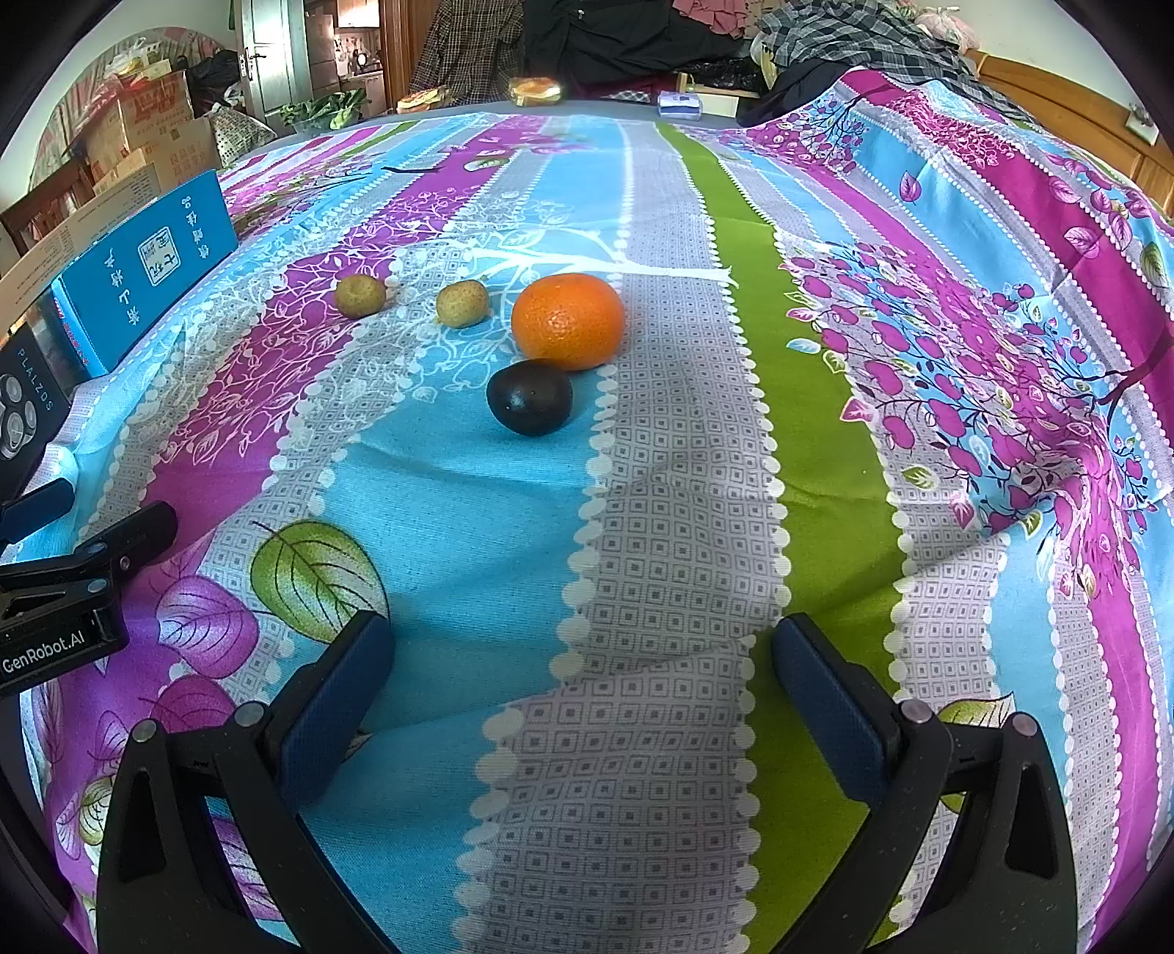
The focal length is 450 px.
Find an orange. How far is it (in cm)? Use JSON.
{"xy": [569, 319], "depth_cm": 14.8}
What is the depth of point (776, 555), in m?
0.117
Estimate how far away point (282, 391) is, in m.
0.152
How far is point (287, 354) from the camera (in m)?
0.166
